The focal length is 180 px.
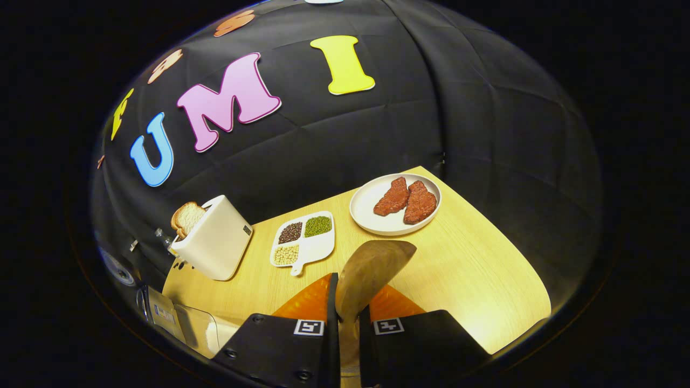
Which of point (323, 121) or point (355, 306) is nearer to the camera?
point (355, 306)

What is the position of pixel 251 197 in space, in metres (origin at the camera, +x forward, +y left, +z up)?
(0.577, 0.351, 0.004)

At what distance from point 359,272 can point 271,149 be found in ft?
1.79

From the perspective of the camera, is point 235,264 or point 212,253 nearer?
point 212,253

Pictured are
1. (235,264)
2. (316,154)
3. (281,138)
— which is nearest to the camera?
(235,264)

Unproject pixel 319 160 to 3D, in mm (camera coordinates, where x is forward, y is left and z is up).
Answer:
(578, 90, 149)

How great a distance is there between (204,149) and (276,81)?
0.36 m

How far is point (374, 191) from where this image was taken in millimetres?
442

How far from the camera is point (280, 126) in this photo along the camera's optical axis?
485 millimetres

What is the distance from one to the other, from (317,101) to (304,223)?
16.95 inches

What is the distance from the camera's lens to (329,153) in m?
0.57

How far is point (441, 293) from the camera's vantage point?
0.18 meters

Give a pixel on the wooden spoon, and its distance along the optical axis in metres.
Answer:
(372, 269), 0.095 metres

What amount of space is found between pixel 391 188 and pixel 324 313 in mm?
373

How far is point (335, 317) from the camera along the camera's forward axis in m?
0.07

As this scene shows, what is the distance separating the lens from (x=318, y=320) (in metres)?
0.07

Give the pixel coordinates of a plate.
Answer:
(366, 215)

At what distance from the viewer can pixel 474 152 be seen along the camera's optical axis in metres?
0.55

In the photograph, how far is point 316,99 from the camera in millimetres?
467
